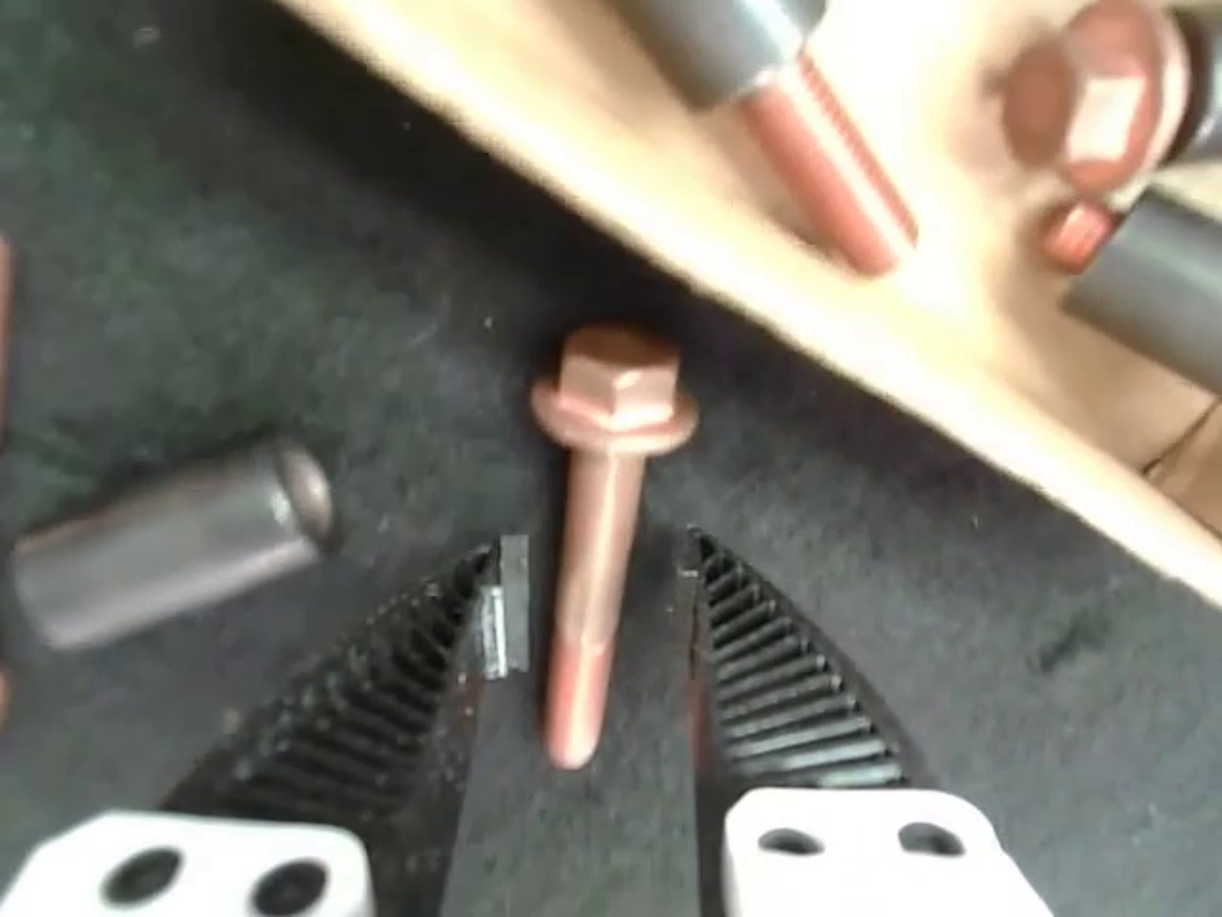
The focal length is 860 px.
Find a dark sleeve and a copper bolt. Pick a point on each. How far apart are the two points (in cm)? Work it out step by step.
Dark sleeve: pixel (174, 545), depth ≈ 11.8 cm
Copper bolt: pixel (611, 409), depth ≈ 11.4 cm
Gap in the image plane ≈ 6.2 cm
Depth gap = 11.8 - 11.4 = 0.4 cm
Total distance = √(gap in the image plane² + depth gap²) = √(6.2² + 0.4²) = 6.2 cm
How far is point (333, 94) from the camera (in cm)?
10.4
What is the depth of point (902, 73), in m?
0.108
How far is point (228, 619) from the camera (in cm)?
13.3
